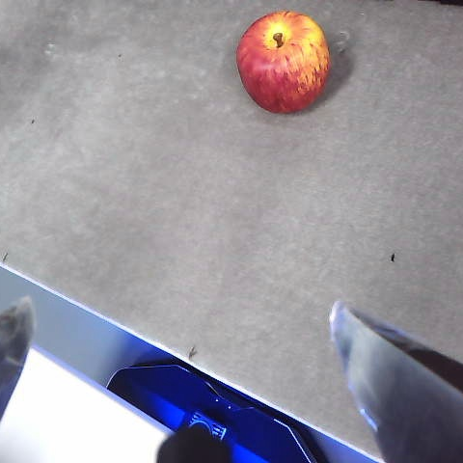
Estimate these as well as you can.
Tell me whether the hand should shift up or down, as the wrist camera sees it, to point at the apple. up
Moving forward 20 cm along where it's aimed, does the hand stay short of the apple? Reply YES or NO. YES.
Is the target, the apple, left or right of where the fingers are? right
